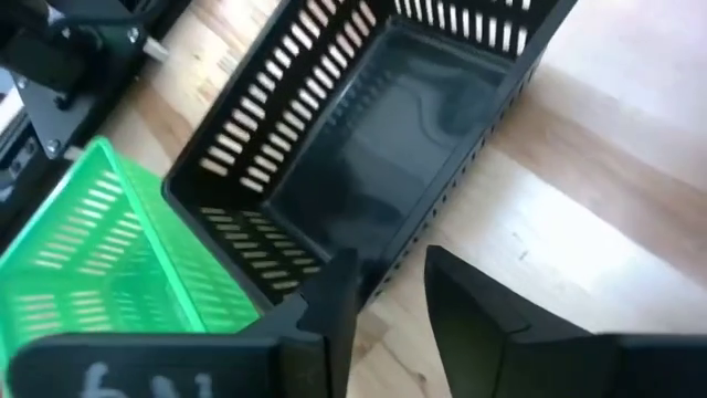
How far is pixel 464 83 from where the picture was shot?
18.2 centimetres

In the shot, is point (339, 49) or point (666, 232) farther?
point (339, 49)

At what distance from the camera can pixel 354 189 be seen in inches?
7.51

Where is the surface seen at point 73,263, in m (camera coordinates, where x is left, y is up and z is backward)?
(0.177, -0.039, -0.221)

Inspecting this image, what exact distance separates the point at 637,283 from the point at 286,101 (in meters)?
0.175

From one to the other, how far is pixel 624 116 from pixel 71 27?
35.4 cm

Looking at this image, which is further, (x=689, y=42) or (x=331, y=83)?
(x=331, y=83)

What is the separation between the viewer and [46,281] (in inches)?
8.47

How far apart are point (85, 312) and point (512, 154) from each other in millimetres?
261

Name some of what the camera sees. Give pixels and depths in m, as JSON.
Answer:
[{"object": "black basket", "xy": [376, 189], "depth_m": 0.185}]

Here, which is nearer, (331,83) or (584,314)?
(584,314)

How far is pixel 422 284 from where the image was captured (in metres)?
0.164

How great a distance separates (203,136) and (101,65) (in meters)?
0.199

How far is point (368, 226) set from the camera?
182mm

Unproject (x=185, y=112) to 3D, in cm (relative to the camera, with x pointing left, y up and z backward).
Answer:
(13.1, 6.7, -27.1)

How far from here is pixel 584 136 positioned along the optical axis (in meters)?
0.153

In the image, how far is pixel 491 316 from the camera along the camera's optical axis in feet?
0.208

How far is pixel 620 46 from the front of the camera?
0.157m
